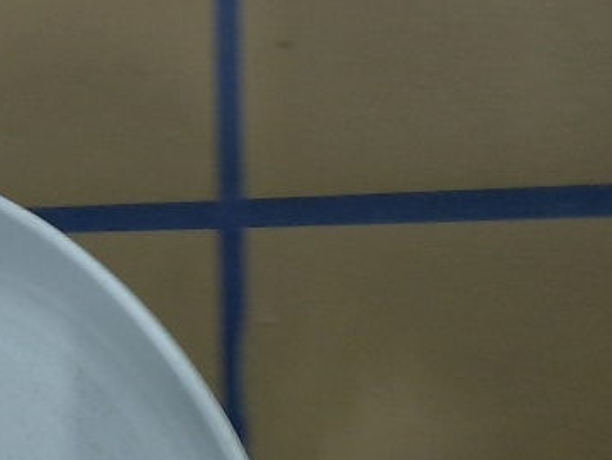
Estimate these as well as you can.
The range from the camera to pixel (383, 398) is 26 cm.
From the lens, pixel (556, 0) is about 26 cm away.
Pixel (422, 243) sits 26 cm from the camera.
In camera coordinates, pixel (389, 67) has a depth of 27 cm.
The camera's distance to pixel (44, 214) comes out to 29 cm.
